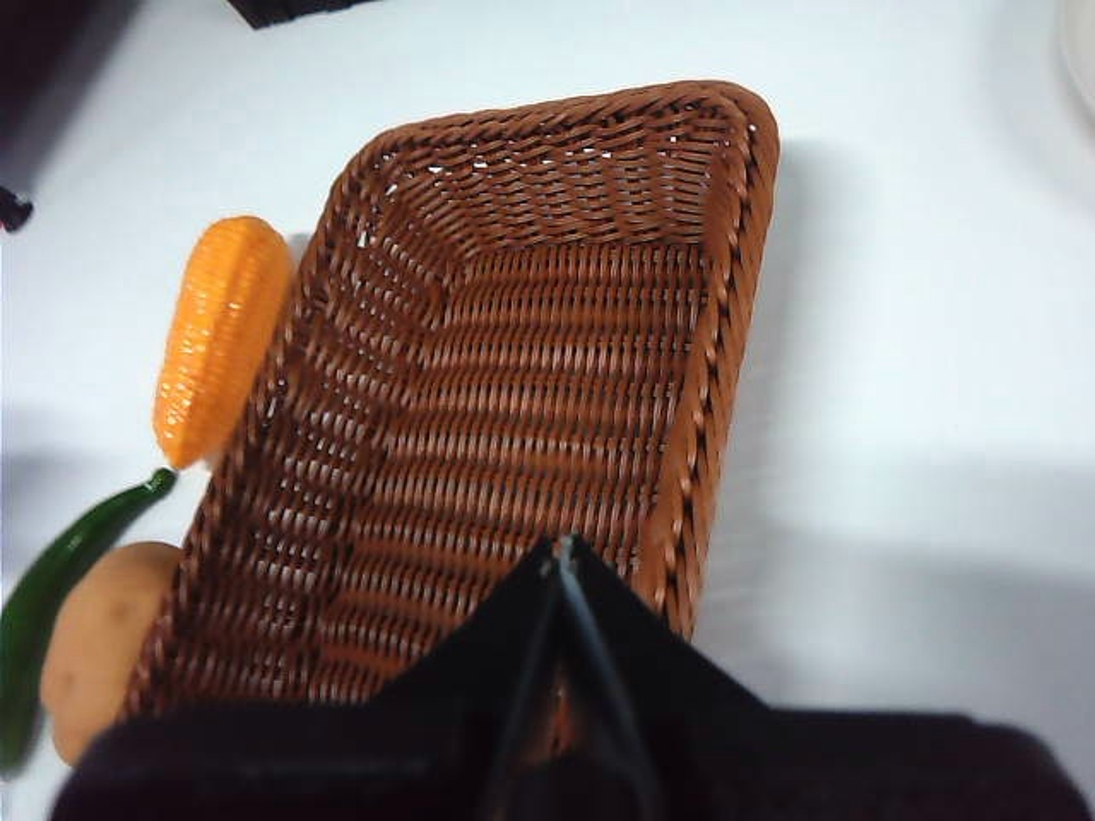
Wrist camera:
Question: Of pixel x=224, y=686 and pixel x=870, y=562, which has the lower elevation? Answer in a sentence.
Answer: Of pixel x=224, y=686 and pixel x=870, y=562, pixel x=870, y=562 is lower.

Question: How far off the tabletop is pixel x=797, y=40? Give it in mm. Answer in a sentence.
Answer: Relative to the tabletop, the height of pixel x=797, y=40 is 0 mm.

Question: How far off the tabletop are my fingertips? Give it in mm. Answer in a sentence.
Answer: The fingertips are 160 mm off the tabletop.

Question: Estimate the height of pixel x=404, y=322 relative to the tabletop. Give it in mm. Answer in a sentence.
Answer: Relative to the tabletop, the height of pixel x=404, y=322 is 25 mm.

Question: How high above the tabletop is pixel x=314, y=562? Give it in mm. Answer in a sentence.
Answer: Pixel x=314, y=562 is 28 mm above the tabletop.

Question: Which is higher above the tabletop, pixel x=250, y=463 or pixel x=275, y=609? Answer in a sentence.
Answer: The one that's higher is pixel x=250, y=463.

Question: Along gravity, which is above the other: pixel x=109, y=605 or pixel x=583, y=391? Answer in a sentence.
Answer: The one that's higher is pixel x=109, y=605.

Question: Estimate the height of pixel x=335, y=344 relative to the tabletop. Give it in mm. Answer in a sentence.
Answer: Pixel x=335, y=344 is 51 mm above the tabletop.

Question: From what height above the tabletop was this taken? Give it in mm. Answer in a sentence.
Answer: The camera is 273 mm above the tabletop.

